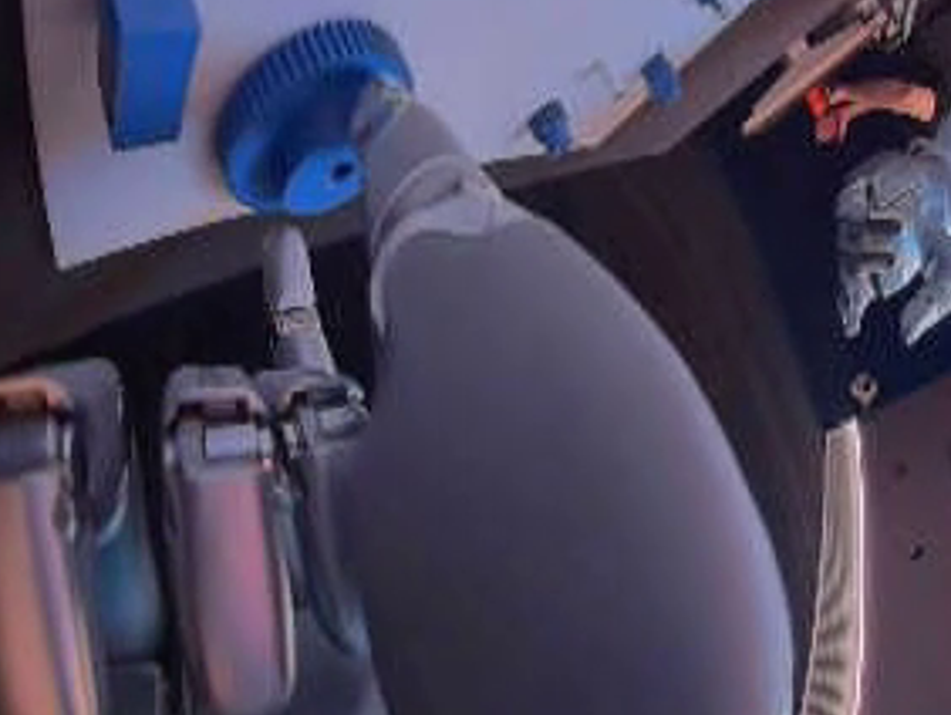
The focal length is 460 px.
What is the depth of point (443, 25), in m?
0.131
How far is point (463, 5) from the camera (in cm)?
12.6
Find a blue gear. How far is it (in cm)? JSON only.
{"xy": [315, 112], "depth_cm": 11.1}
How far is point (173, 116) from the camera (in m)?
0.068
